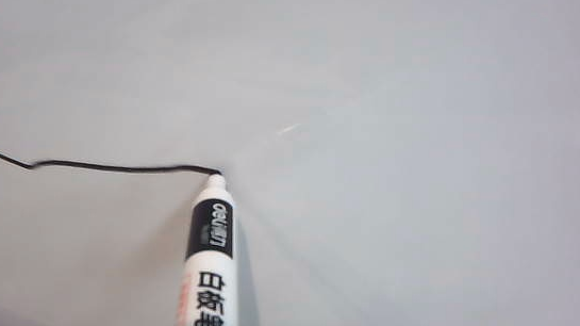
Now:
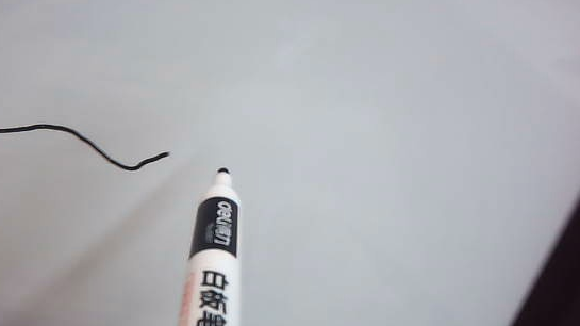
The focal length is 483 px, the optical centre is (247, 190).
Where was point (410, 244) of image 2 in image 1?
out of view
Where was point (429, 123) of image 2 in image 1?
out of view
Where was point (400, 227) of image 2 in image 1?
out of view
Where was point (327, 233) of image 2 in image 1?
out of view
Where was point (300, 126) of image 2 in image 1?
out of view
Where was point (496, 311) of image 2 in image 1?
out of view
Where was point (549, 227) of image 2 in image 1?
out of view
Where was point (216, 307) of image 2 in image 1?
on the gripper
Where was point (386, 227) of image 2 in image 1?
out of view
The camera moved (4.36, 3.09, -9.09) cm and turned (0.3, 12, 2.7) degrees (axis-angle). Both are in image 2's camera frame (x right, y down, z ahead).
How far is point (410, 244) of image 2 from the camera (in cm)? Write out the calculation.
Match in image 1: out of view, so can't triangulate
Estimated depth ≈ 27.4 cm
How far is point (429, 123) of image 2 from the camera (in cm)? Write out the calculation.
Match in image 1: out of view, so can't triangulate
Estimated depth ≈ 23.8 cm
